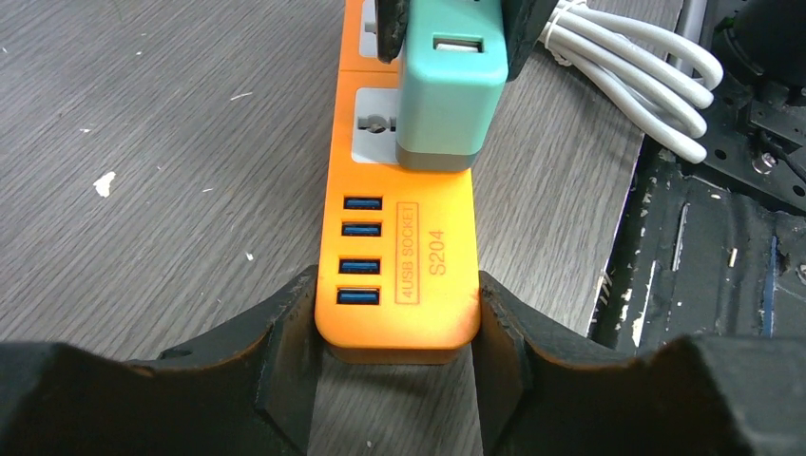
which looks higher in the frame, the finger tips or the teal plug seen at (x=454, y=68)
The teal plug seen at (x=454, y=68)
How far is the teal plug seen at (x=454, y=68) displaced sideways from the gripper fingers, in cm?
Right 1.5 cm
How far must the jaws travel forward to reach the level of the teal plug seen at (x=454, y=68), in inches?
0.4 in
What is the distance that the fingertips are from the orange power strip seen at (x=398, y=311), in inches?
1.3 in
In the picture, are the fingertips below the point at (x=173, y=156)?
Yes
